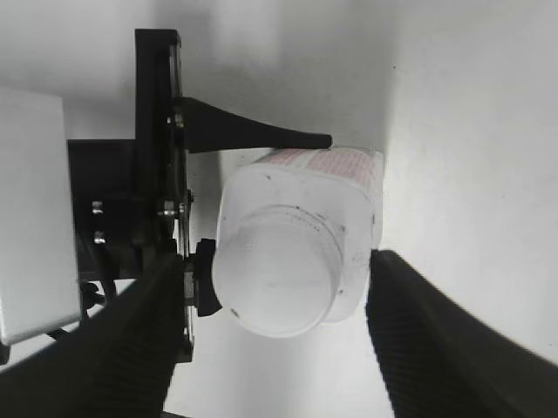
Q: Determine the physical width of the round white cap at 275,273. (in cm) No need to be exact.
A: 4 cm
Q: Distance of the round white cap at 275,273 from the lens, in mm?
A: 116 mm
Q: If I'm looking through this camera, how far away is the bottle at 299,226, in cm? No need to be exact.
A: 12 cm
